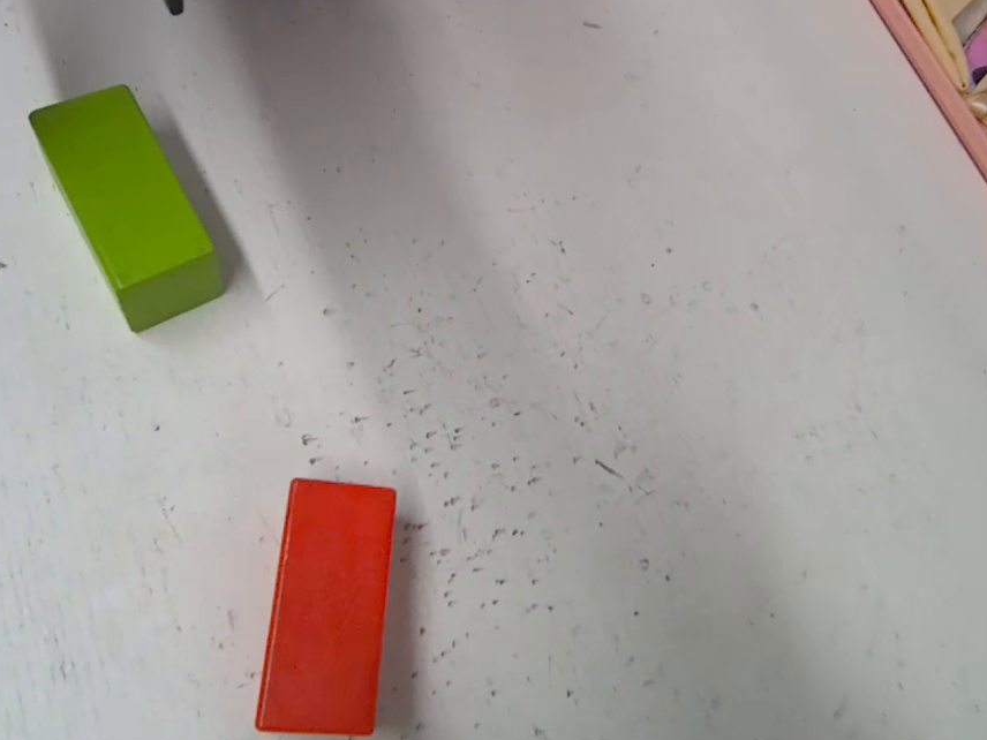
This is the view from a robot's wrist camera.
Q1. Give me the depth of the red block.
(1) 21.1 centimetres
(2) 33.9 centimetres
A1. (1)

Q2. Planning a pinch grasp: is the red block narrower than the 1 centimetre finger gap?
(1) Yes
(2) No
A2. (2)

